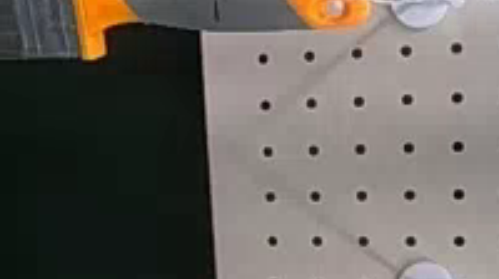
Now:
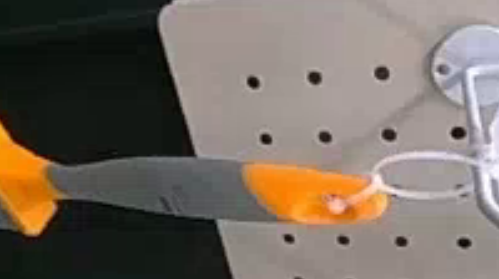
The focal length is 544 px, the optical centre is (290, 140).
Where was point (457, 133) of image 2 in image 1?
[406, 51]
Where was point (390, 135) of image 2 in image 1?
[358, 54]
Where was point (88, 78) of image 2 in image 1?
hidden
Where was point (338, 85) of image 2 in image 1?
hidden
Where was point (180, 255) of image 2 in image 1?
[162, 190]
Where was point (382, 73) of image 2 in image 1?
hidden
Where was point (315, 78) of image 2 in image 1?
hidden
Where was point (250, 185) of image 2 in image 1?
out of view
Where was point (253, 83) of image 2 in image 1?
hidden
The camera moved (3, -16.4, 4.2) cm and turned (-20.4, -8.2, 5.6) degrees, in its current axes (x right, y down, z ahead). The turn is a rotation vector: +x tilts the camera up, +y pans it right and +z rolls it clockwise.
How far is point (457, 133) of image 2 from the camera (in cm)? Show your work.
Match in image 1: (406, 51)
Lens distortion: small
Without the rotation = (406, 51) rotated by (20.4, 8.2, -5.6) degrees = (493, -198)
Shift in y = -198 - 133 = -331 px
Pixels from centre = -198 - 140 = -338 px
Depth = (focal length × move down - pixels from centre × move ahead) / shift = (544 × (-16.4) - (-338) × 4.2) / (-331) = (-8921.6 - (-1419.6)) / (-331) = -7502 / (-331) = 22.7 cm
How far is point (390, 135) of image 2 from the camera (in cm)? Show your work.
Match in image 1: (358, 54)
Lens distortion: small
Without the rotation = (358, 54) rotated by (20.4, 8.2, -5.6) degrees = (434, -185)
Shift in y = -185 - 135 = -320 px
Pixels from centre = -185 - 140 = -325 px
Depth = (focal length × move down - pixels from centre × move ahead) / shift = (544 × (-16.4) - (-325) × 4.2) / (-320) = (-8921.6 - (-1365)) / (-320) = -7556.6 / (-320) = 23.6 cm
